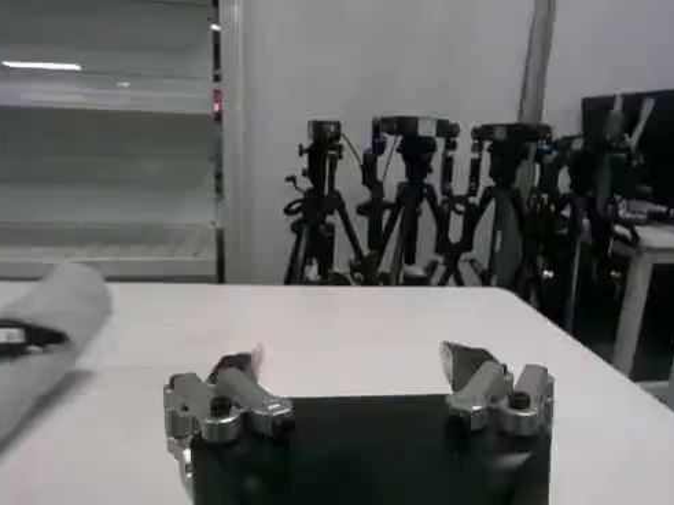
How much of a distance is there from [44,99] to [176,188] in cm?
45.7

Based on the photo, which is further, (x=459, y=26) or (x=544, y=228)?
(x=459, y=26)

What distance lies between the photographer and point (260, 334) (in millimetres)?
545

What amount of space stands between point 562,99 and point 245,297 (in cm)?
161.7

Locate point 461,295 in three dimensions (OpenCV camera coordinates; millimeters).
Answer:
(193, 67, 697)

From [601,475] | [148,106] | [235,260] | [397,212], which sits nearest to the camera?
[601,475]

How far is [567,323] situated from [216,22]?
118.2 cm

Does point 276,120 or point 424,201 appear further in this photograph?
point 276,120

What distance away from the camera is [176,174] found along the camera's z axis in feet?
4.542

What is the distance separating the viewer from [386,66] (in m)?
1.626

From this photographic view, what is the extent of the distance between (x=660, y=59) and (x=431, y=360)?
6.328 ft

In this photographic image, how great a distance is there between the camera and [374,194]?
121.4 centimetres

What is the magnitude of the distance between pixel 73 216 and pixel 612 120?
1771mm

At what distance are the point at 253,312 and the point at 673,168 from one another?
1.391 meters

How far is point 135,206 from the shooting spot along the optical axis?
4.557 ft

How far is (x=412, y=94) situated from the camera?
5.454ft

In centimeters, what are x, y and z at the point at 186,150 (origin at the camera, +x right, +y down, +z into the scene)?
(-45.2, -30.5, 137.2)

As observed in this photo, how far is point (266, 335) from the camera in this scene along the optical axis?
542mm

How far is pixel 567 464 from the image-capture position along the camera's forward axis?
336mm

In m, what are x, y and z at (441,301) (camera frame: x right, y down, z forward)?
(0.155, 0.073, 0.674)

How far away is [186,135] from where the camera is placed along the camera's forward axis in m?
1.363

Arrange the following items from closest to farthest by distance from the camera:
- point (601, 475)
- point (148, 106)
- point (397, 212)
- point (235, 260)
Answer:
point (601, 475)
point (148, 106)
point (397, 212)
point (235, 260)

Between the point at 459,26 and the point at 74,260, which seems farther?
the point at 459,26
